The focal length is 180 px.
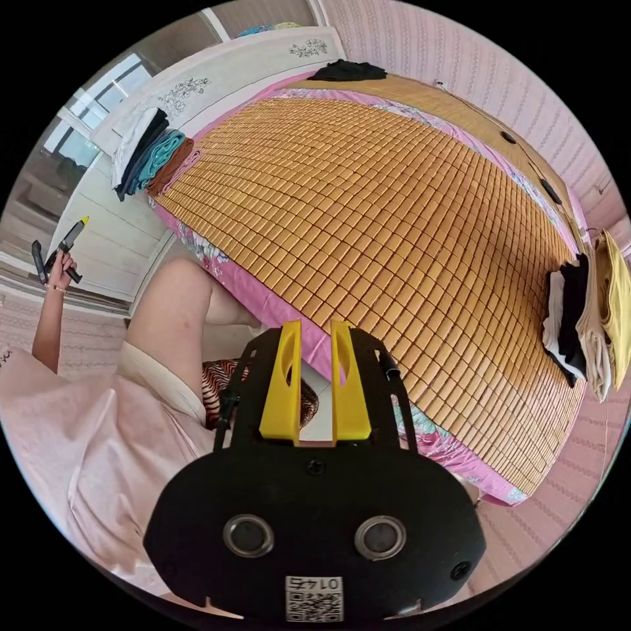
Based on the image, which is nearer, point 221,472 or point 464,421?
point 221,472

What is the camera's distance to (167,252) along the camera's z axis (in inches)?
43.73

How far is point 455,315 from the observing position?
287 millimetres

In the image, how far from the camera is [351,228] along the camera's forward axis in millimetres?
337

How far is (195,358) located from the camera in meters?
0.351

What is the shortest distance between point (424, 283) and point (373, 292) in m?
0.101

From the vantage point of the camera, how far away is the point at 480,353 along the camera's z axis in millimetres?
270

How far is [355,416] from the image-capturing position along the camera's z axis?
0.063m

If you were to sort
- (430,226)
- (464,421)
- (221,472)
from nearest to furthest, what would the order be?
(221,472)
(464,421)
(430,226)

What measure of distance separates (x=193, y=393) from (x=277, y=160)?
2.045 feet

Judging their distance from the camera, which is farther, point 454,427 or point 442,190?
point 442,190

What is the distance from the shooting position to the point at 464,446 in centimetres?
25.1

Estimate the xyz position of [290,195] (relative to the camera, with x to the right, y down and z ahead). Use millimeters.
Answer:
(-64, -296, 367)

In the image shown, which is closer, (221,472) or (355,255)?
(221,472)

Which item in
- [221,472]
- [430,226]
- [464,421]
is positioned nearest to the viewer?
[221,472]

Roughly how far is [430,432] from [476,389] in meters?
0.122

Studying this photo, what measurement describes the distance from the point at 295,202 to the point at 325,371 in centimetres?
36.5

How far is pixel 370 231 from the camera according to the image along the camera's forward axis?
0.330 meters

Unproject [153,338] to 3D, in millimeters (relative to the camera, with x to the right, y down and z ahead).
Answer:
(-329, 29, 284)

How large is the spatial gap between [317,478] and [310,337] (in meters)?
0.282

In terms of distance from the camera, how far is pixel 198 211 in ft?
1.333

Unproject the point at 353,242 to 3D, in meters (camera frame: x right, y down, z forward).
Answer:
(0.068, -0.155, 0.332)

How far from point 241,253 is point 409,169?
0.467 m
